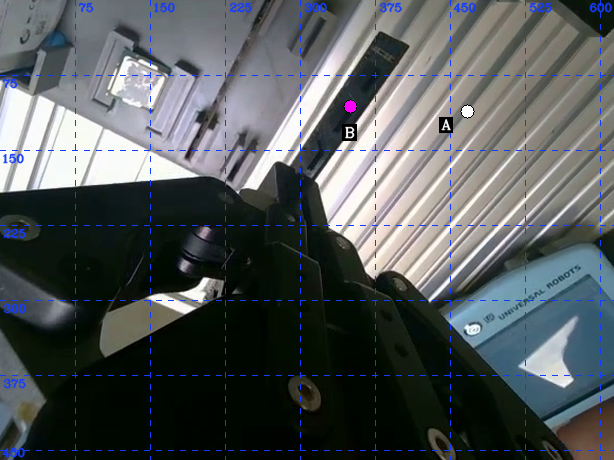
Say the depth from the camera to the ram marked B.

I'd estimate 14.0 centimeters.

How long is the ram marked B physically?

close to 5.4 centimeters

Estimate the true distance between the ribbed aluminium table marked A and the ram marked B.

Straight line: 23.3 centimeters.

